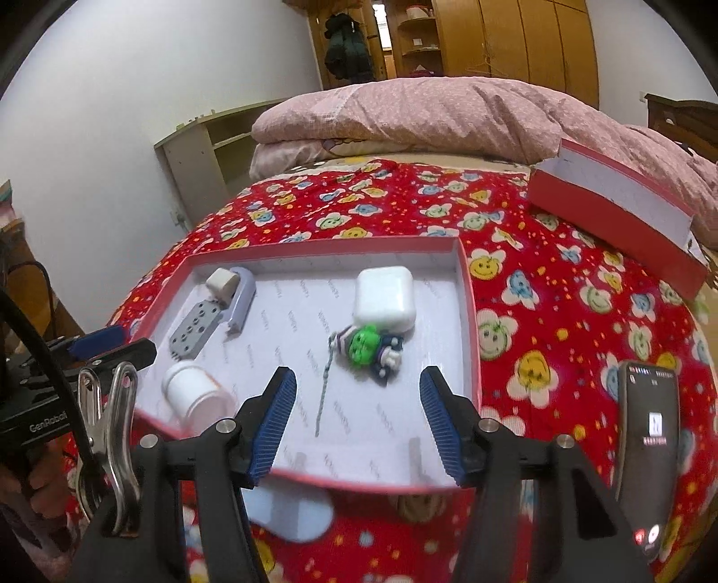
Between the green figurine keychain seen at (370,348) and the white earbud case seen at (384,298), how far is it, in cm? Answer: 3.8
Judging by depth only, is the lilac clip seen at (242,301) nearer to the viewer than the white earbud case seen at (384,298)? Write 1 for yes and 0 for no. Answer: 0
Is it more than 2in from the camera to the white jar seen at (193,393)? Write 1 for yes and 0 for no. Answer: 1
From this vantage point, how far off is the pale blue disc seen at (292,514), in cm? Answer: 11.3
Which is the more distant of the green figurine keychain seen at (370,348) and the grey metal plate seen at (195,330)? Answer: grey metal plate
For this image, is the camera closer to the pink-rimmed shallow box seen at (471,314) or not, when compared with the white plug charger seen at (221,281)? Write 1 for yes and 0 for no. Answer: 1
